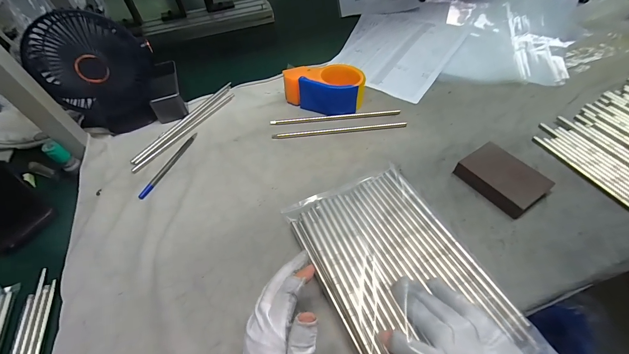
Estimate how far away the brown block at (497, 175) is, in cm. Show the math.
Edge pixels: (471, 153), (535, 202)
True span ≈ 11.0 cm
Span in pixels = √((535 - 471)² + (202 - 153)²) = 81 px
Focal length ≈ 280 px
Depth = focal length × true span / span in pixels = 280 × 11.0 / 81 = 38.0 cm
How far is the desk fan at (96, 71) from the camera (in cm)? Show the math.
Edge pixels: (20, 43), (156, 119)
True span ≈ 25.1 cm
Span in pixels = √((156 - 20)² + (119 - 43)²) = 156 px
Depth = focal length × true span / span in pixels = 280 × 25.1 / 156 = 45.1 cm
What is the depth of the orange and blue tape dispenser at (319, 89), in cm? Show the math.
Edge pixels: (285, 93), (365, 87)
True span ≈ 14.3 cm
Span in pixels = √((365 - 285)² + (93 - 87)²) = 80 px
Depth = focal length × true span / span in pixels = 280 × 14.3 / 80 = 50.0 cm
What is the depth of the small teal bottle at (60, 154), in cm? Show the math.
Edge pixels: (45, 142), (77, 170)
True span ≈ 6.5 cm
Span in pixels = √((77 - 45)² + (170 - 142)²) = 43 px
Depth = focal length × true span / span in pixels = 280 × 6.5 / 43 = 42.3 cm
